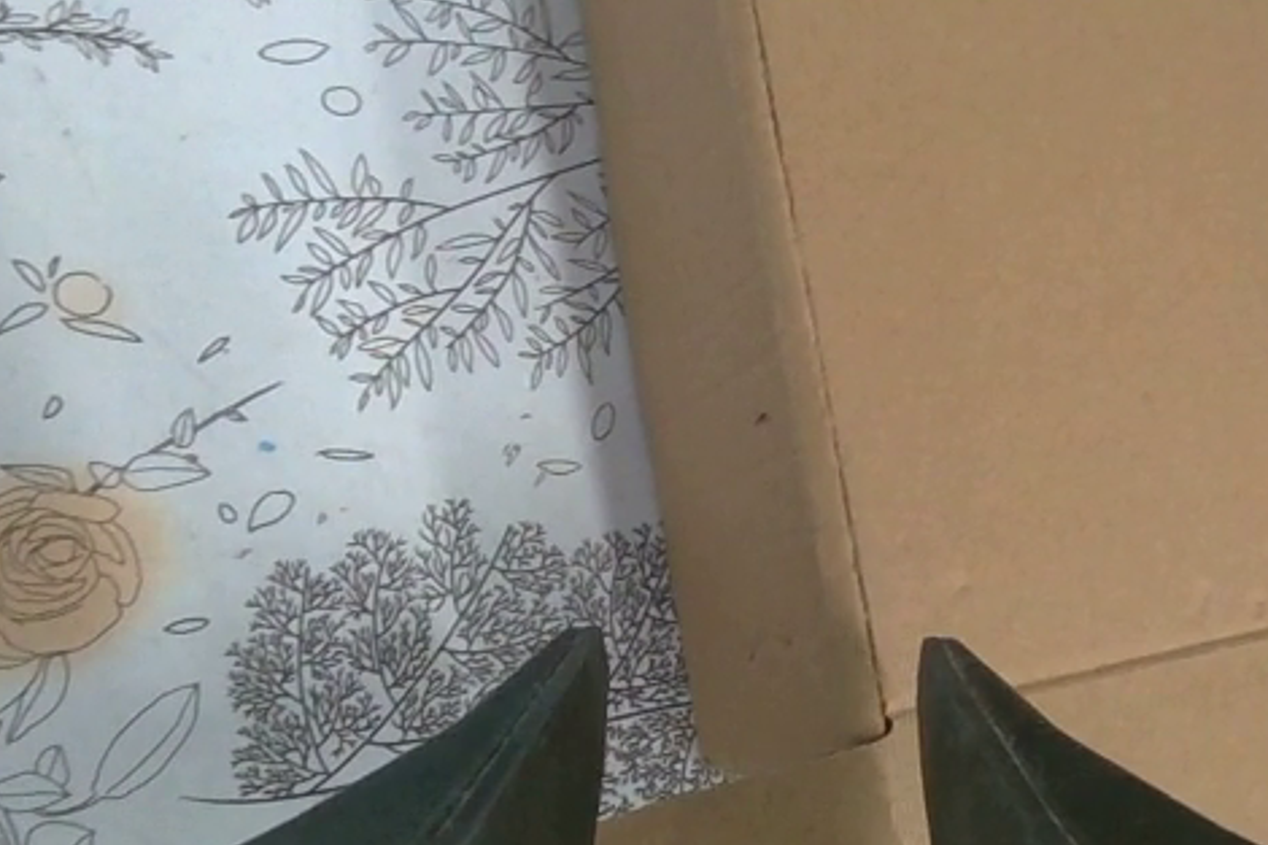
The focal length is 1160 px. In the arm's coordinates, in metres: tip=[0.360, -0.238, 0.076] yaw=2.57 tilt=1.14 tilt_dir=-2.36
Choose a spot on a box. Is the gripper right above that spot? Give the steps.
Box: at (1180, 325)
Going straight down, the gripper lands at: (608, 688)
Error right in the image ≈ 0.076 m
Error up in the image ≈ 0.060 m
Image right, in the arm's axes = (cos(yaw), sin(yaw)) = (cos(2.57), sin(2.57)) = (-0.841, 0.541)
Image up, in the arm's axes = (-sin(yaw), cos(yaw)) = (-0.541, -0.841)
Move = error right · image right + error up · image up = 0.076 · (-0.841, 0.541) + 0.060 · (-0.541, -0.841) = (-0.096, -0.009) m
Target = tip + move = (0.360, -0.238) + (-0.096, -0.009) = (0.264, -0.247) m
Length of the move = √((-0.096)² + (-0.009)²) = 0.096 m
Lined up (within 0.02 m)? 0.096 ≥ 0.02, so no
